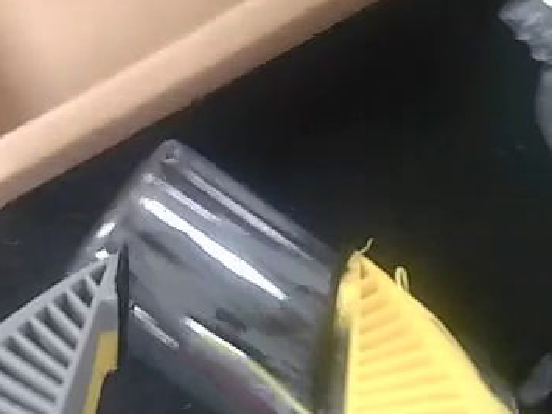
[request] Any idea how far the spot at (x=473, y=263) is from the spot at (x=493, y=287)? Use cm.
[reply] 0.7 centimetres
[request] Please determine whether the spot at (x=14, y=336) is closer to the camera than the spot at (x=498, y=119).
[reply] yes
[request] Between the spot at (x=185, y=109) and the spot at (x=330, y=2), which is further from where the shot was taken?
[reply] the spot at (x=185, y=109)
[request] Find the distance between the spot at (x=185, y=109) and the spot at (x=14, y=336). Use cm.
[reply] 8.5 centimetres
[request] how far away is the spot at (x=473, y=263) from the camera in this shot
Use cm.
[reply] 17.7 centimetres
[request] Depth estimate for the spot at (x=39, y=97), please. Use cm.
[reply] 17.2 centimetres
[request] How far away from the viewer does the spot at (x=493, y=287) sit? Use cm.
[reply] 17.8 centimetres
